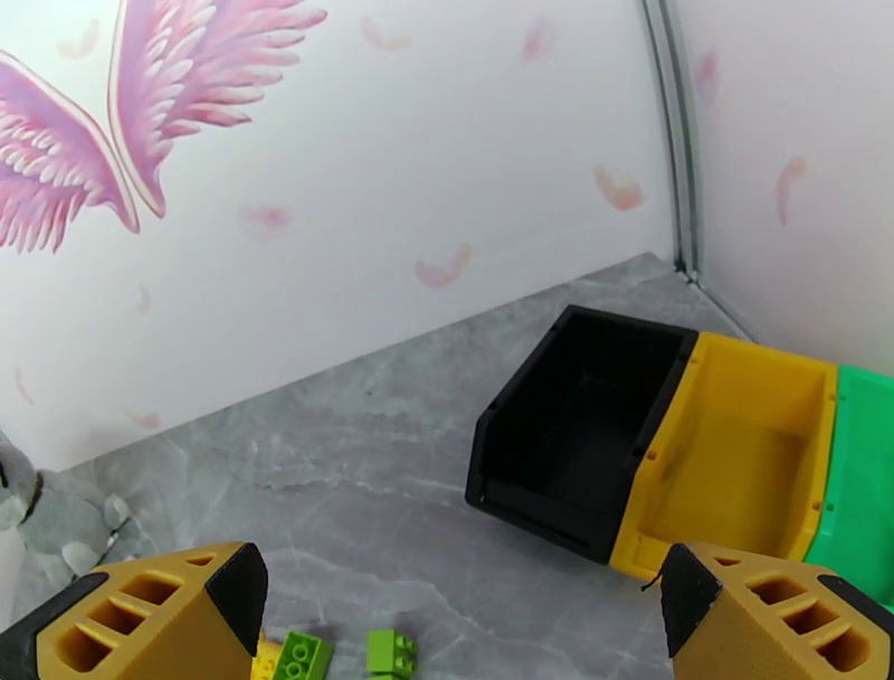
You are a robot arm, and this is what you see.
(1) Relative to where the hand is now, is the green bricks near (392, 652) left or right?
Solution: Left.
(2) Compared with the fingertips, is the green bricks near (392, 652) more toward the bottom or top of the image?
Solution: Bottom.
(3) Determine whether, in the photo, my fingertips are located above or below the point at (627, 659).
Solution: Above.
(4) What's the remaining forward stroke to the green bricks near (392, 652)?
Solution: 7.6 cm.
